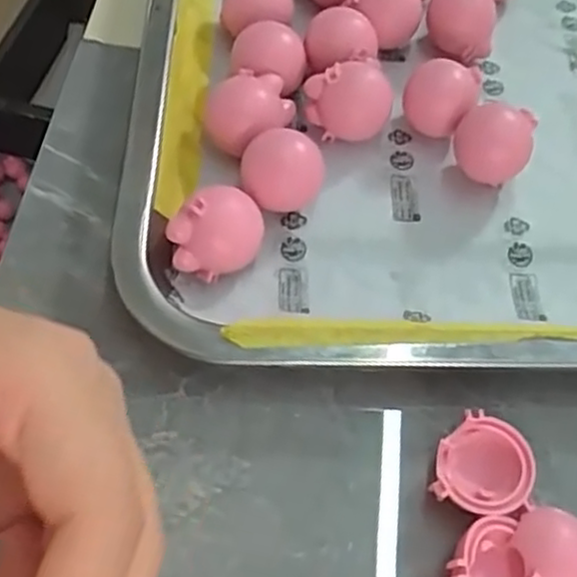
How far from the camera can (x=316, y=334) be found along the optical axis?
0.229m

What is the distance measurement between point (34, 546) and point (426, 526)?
111mm

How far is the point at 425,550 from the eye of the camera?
0.215 metres

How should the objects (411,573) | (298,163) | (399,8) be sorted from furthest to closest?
(399,8), (298,163), (411,573)

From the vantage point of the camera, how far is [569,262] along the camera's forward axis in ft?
0.864

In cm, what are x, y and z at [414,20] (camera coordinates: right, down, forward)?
(5.4, -11.4, 30.1)

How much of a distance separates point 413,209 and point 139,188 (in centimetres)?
10.1

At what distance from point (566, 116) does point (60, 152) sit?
0.686ft

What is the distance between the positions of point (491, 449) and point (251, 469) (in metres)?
0.075

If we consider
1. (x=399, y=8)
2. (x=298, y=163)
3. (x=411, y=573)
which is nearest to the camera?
(x=411, y=573)

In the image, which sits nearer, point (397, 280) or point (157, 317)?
point (157, 317)

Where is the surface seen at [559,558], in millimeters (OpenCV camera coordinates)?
(78, 78, 199)

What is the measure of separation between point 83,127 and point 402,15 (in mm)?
137

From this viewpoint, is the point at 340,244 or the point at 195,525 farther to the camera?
the point at 340,244

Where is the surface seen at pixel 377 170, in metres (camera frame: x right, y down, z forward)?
(0.036, -0.047, 0.281)

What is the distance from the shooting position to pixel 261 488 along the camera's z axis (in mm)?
223

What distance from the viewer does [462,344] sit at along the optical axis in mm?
225

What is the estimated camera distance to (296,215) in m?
0.268

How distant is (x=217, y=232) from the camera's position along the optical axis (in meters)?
0.240

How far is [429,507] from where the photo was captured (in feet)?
0.720

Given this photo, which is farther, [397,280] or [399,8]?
[399,8]

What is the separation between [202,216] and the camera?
236 millimetres

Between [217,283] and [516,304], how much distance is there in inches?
4.28
